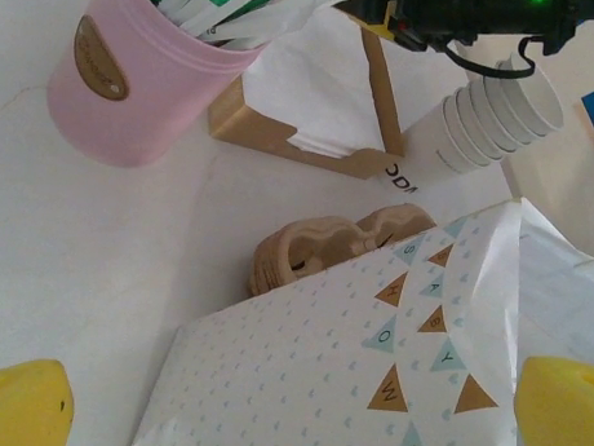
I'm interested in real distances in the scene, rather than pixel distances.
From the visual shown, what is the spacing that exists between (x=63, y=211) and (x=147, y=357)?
11.8 cm

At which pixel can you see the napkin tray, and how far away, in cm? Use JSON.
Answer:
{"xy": [386, 106], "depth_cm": 57.8}

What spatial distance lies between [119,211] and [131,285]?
0.186 ft

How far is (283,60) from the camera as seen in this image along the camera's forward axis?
0.49 metres

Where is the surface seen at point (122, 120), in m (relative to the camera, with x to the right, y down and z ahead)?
(-0.118, -0.069, 0.337)

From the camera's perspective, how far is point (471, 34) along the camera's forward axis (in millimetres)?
393

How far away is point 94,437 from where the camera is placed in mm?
317

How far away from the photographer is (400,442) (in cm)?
16.1

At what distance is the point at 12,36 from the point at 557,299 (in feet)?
1.32

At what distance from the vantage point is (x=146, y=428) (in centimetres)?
31.1

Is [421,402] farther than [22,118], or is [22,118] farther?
[22,118]

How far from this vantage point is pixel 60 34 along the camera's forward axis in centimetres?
39.6

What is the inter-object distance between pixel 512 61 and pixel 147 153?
33.9 cm

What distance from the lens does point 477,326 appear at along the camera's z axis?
0.541ft

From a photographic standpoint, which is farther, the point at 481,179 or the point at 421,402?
the point at 481,179

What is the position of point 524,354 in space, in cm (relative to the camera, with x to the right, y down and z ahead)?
(13.0, 7.5, 29.6)

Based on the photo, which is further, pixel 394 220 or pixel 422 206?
pixel 422 206

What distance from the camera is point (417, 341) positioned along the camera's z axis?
17.7cm
